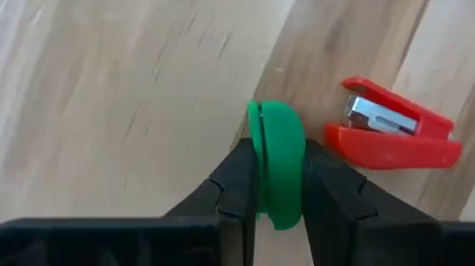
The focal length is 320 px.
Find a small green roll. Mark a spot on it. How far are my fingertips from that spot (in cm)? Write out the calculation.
Where the fingertips would meet: at (277, 160), depth ≈ 11.0 cm
Small green roll: at (274, 161), depth ≈ 9.1 cm
Forward = object depth - fingertip depth = 9.1 - 11.0 = -1.9 cm
Right of the fingertips ≈ -0.2 cm
Down from the fingertips ≈ -0.3 cm
Total distance = √(forward² + right² + down²) = √((-1.9)² + (-0.2)² + (-0.3)²) = 1.9 cm
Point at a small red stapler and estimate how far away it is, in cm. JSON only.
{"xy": [390, 130], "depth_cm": 9.6}
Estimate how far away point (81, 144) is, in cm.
10.7
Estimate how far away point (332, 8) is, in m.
0.107
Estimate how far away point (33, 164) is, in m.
0.107
